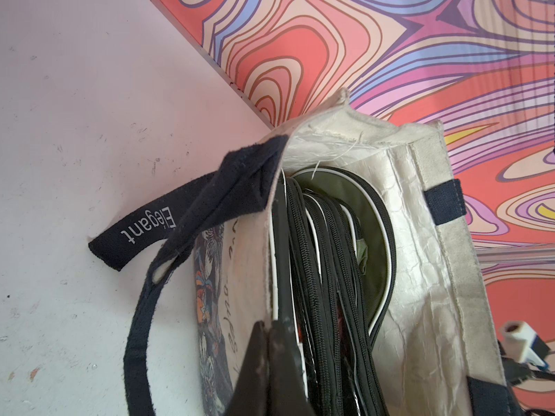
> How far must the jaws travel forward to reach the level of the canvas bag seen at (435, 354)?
About 8.5 centimetres
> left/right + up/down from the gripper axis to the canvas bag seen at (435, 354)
17.6 centimetres to the right / 14.8 centimetres down
